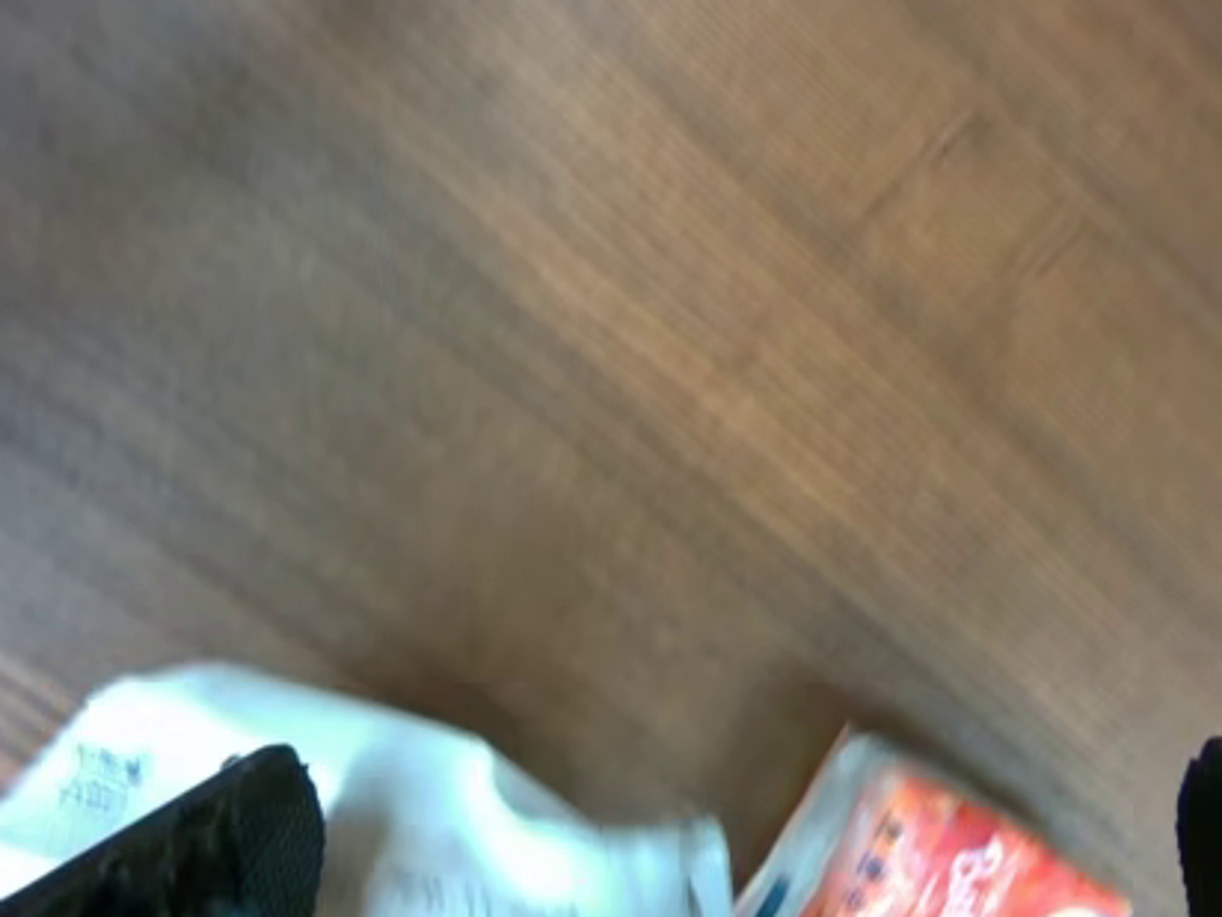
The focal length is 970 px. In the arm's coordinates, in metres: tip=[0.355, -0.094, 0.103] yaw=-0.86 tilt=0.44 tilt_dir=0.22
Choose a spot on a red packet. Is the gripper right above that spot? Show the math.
Red packet: at (938, 888)
Where the gripper would land: (632, 574)
Gap right in the picture ≈ 0.061 m
Gap up in the picture ≈ -0.063 m
Picture right, in the arm's axes = (cos(yaw), sin(yaw)) = (cos(-0.86), sin(-0.86)) = (0.652, -0.758)
Picture up, in the arm's axes = (-sin(yaw), cos(yaw)) = (0.758, 0.652)
Move = gap right · picture right + gap up · picture up = 0.061 · (0.652, -0.758) + (-0.063) · (0.758, 0.652) = (-0.008, -0.087) m
New position = tip + move = (0.355, -0.094) + (-0.008, -0.087) = (0.347, -0.181) m
Distance to move = √((-0.008)² + (-0.087)²) = 0.087 m
Lined up (within 0.02 m)? 0.087 ≥ 0.02, so no
